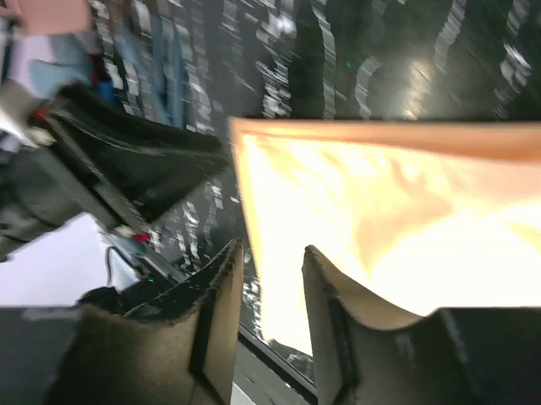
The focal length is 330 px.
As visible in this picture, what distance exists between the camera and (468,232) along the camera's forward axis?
18.5cm

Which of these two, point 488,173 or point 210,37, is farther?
point 210,37

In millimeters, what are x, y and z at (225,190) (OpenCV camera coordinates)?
(-51, -17, 349)

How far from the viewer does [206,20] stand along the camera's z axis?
0.889 ft

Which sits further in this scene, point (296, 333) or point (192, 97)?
point (296, 333)

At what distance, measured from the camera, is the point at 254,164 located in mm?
285

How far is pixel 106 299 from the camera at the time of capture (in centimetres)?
54.1

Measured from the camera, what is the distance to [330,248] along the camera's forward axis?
0.267m

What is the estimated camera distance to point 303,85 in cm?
22.9

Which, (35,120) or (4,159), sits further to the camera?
(4,159)

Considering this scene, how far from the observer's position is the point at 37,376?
30 mm

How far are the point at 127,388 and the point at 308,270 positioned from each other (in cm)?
8.0

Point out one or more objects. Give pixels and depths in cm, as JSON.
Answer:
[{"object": "napkin", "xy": [389, 212], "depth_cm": 21.5}]

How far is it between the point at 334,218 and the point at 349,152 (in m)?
0.057

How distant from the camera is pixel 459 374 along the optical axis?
0.099 feet

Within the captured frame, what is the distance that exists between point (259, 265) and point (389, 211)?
158 mm

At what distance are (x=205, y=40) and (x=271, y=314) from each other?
276 mm

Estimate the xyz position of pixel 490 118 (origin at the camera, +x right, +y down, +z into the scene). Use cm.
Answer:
(10.6, -4.3, 16.0)
